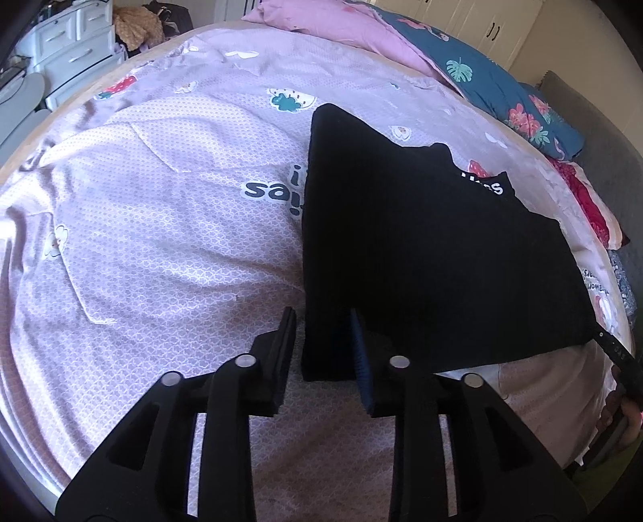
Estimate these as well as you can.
As far as I can tell, the point at (253, 131) is 8.1 inches from the camera.
From the lens, the point at (232, 176) is about 7.2 inches away.
The point at (287, 428) lies at roughly 4.0 inches from the camera.
The camera sees the point at (151, 347) at a depth of 4.0 inches.
Comparing the point at (162, 108) with the point at (371, 106), the object at greater depth is the point at (371, 106).
The depth of the point at (166, 151) is 7.0 inches.
The distance from the point at (287, 428) to the point at (166, 151) is 9.2 inches.
